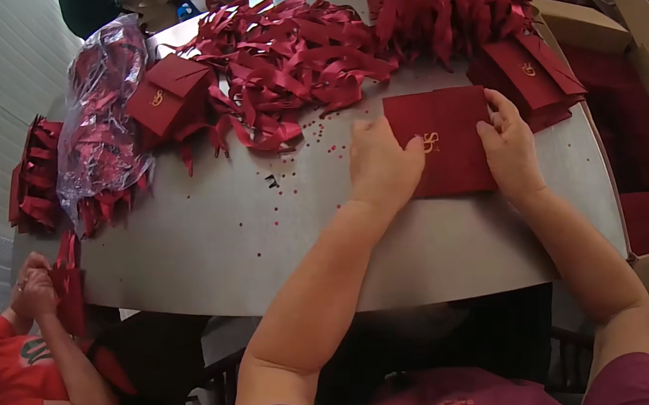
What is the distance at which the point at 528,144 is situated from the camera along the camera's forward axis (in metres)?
0.281

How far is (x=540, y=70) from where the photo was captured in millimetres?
345

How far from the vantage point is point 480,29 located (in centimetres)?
38.3

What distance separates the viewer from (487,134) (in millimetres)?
320

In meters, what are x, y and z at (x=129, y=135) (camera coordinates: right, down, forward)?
(-0.362, -0.125, 0.469)

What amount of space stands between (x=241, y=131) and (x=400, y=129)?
9.18 inches

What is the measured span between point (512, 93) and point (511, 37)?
0.125 metres

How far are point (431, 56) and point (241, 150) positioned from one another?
341mm

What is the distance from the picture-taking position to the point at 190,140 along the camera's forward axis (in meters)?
0.484

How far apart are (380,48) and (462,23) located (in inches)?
5.60

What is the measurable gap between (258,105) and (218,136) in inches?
3.16

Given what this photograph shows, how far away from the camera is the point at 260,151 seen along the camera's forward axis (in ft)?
1.453

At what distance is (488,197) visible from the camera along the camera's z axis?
0.376m

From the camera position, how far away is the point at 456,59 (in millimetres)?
430

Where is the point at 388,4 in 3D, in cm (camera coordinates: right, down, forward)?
(8.8, -28.9, 36.7)

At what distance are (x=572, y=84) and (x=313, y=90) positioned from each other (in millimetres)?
407

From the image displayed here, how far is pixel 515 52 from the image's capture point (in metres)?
0.367

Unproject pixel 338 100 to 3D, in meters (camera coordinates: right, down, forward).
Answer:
(0.020, -0.153, 0.436)
